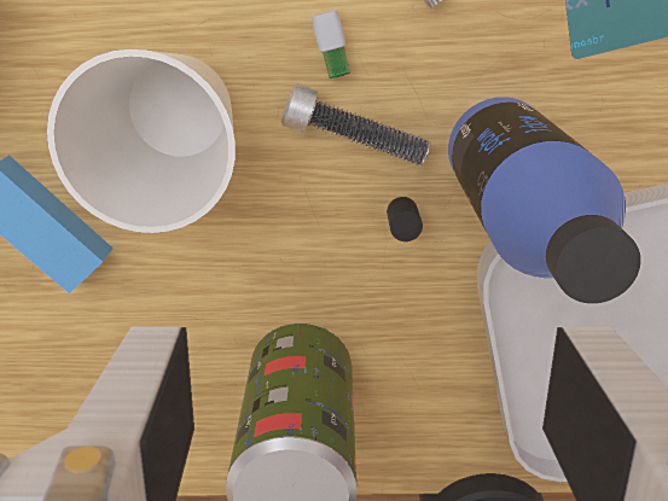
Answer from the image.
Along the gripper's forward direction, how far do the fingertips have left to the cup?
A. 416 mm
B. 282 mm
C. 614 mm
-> B. 282 mm
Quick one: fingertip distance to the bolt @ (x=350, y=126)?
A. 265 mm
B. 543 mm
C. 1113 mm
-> A. 265 mm
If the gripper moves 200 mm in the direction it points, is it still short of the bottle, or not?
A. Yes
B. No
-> B. No
